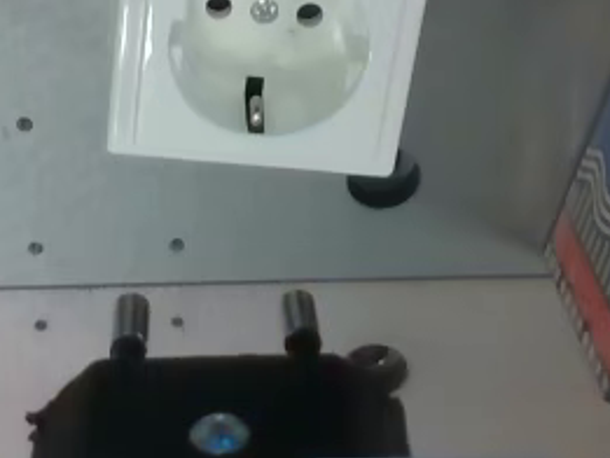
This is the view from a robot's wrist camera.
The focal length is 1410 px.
The surface at column 101, row 211 and the surface at column 248, row 118 differ in depth, and the closer of them is the surface at column 248, row 118.
The image puts the surface at column 94, row 297 at a depth of 36.5 cm.
The distance from the camera to the surface at column 342, row 342 is 37.8 cm.
The depth of the surface at column 564, row 174 is 35.6 cm.
The camera sees the surface at column 424, row 216 at a depth of 35.9 cm.
